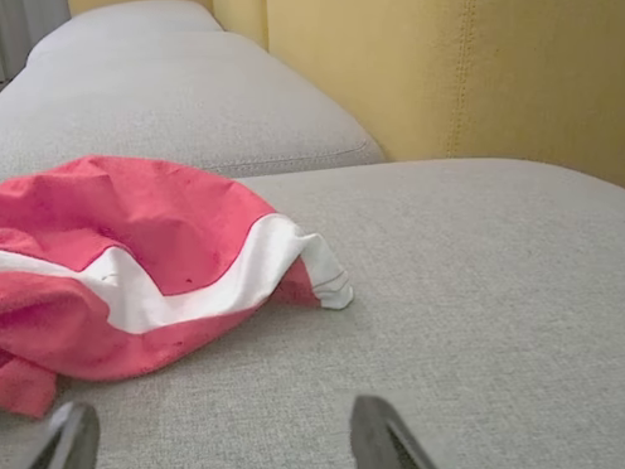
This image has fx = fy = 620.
[request] Which one's further back, the spot at x=562, y=114 or the spot at x=527, y=425?
[reply] The spot at x=562, y=114.
[request] What's the distance from my viewpoint to the yellow backrest near x=492, y=5?
[reply] 67.5 centimetres.
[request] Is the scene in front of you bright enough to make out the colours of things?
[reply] Yes, the light is good enough to see the colours clearly.
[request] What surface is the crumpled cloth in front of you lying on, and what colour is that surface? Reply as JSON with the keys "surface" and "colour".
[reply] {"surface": "sofa seat", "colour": "grey"}
[request] What's the depth to the spot at x=384, y=227?
[reply] 39.4 centimetres.
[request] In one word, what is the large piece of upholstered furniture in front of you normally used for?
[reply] Sitting
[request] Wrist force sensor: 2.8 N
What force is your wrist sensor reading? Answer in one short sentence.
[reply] My wrist force sensor reads 2.8 N.
